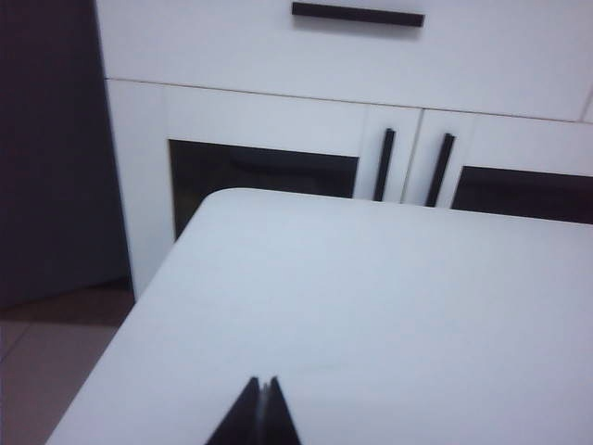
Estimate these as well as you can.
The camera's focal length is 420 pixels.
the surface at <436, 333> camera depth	34.9cm
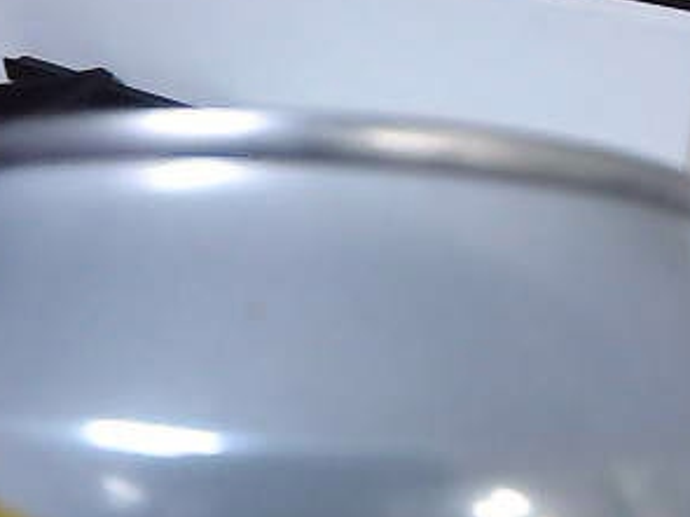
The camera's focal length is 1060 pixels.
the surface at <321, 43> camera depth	51.8cm
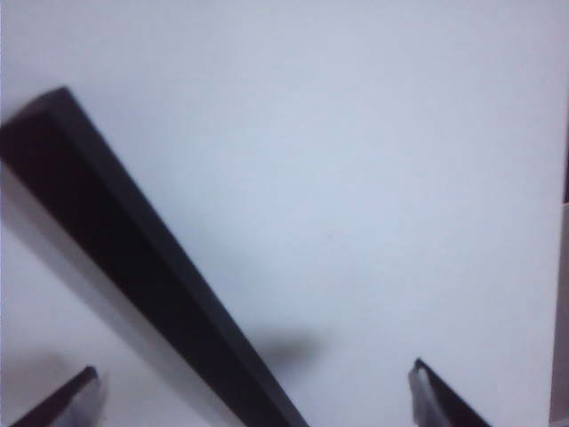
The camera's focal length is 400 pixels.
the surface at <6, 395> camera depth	11.7cm
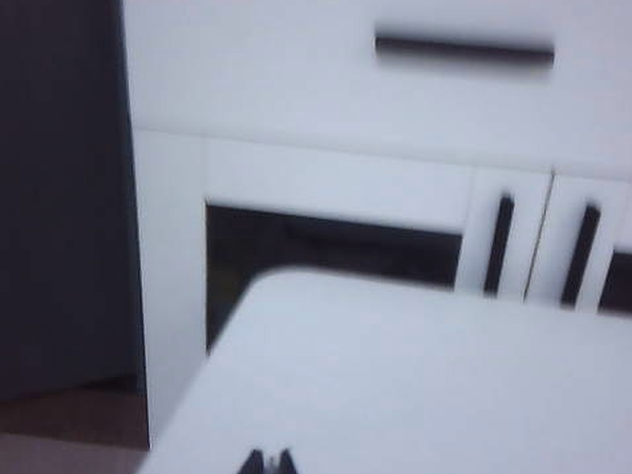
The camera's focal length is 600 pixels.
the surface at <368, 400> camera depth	42.2cm
